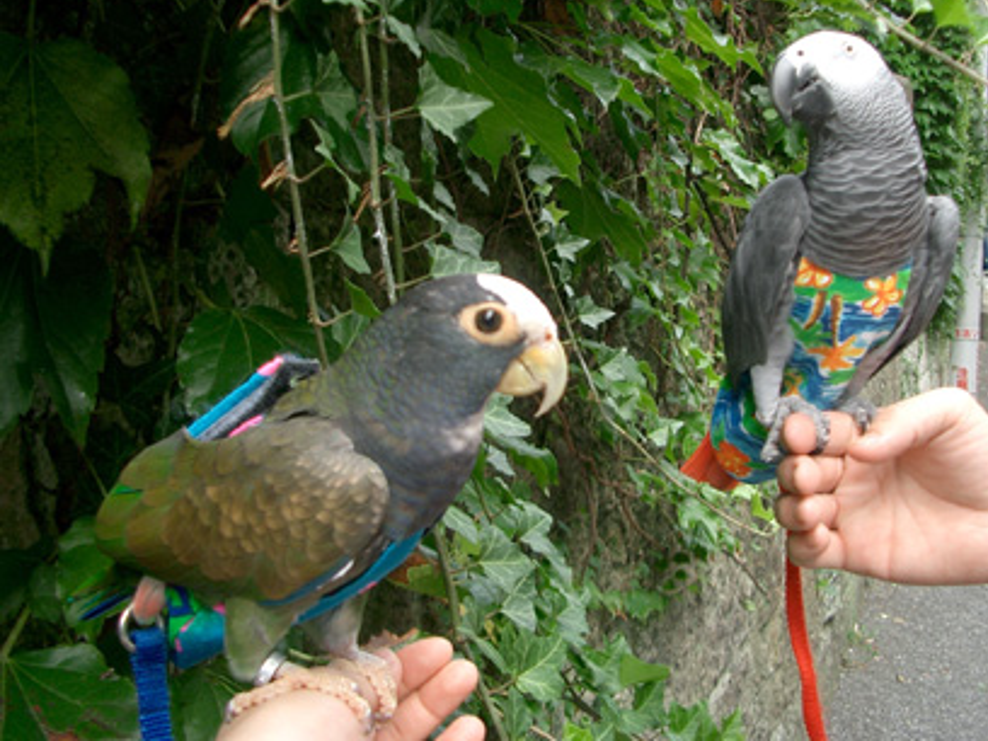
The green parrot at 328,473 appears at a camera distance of 43.1 cm.
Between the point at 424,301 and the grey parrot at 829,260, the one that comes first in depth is the point at 424,301.
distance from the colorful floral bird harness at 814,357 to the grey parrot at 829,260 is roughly 5.7 cm
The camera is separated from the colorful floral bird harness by 59.2 cm.
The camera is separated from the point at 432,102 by 56.0 cm.
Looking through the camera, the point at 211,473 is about 44.2 cm away.
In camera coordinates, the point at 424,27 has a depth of 56.5 cm.
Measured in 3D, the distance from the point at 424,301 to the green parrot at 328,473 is 7.7 cm.
